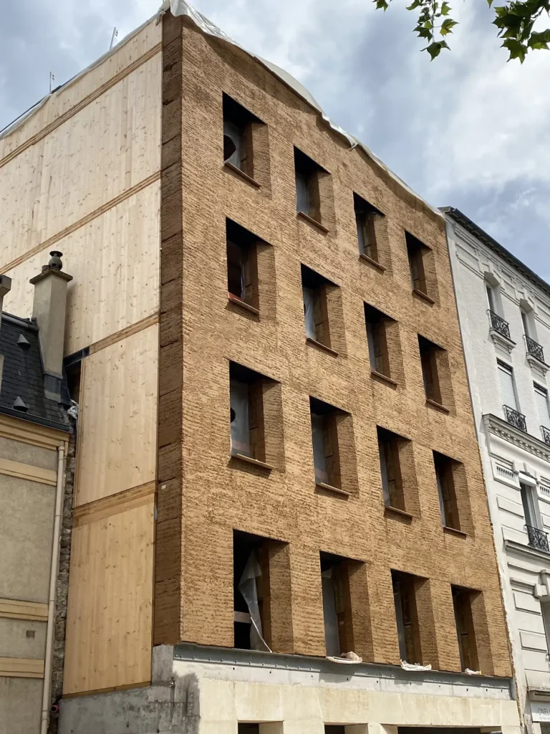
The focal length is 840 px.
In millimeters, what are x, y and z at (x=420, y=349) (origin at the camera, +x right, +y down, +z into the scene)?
(4200, -508, 24469)

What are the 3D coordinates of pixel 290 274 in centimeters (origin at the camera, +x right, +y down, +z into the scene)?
(36, -218, 1989)

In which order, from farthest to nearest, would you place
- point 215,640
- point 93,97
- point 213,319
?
1. point 93,97
2. point 213,319
3. point 215,640

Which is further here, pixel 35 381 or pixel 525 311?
pixel 525 311

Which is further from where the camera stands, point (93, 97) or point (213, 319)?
point (93, 97)

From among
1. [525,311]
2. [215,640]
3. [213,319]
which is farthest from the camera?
[525,311]

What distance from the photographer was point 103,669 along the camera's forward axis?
48.5 ft

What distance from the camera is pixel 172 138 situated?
1844 centimetres

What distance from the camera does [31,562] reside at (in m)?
15.7

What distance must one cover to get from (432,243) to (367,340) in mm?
5813

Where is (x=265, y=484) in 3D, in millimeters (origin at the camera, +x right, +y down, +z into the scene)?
(-192, 2319, 16734)

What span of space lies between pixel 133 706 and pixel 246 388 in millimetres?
6940

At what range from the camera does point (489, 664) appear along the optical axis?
20891 mm

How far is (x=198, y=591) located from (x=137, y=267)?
7.03 meters

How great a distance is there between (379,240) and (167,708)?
48.1 feet

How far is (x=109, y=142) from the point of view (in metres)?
20.2

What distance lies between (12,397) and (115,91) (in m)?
8.41

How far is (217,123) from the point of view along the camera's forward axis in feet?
63.6

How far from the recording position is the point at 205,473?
1555cm

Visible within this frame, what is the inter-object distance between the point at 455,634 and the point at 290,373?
761cm

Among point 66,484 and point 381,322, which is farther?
point 381,322

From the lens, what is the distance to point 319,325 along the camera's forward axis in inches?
825

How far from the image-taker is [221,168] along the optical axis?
62.4ft
